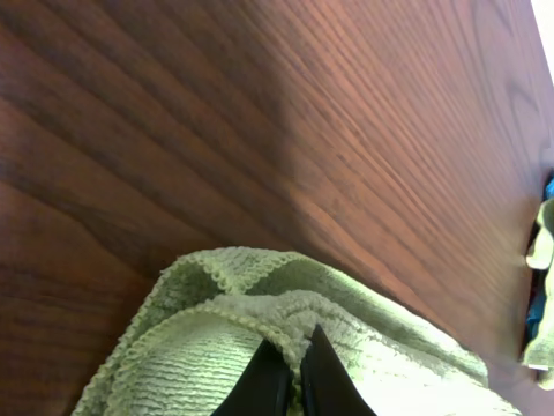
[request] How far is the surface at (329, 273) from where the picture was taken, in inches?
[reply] 6.0 inches
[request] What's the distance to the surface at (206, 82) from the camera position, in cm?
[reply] 11.9 centimeters
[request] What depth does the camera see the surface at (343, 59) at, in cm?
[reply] 16.5 centimeters
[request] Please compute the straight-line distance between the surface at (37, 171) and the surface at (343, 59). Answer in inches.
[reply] 5.0 inches
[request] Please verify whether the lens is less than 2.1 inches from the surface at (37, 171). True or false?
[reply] false
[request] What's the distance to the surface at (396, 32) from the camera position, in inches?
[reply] 7.6 inches
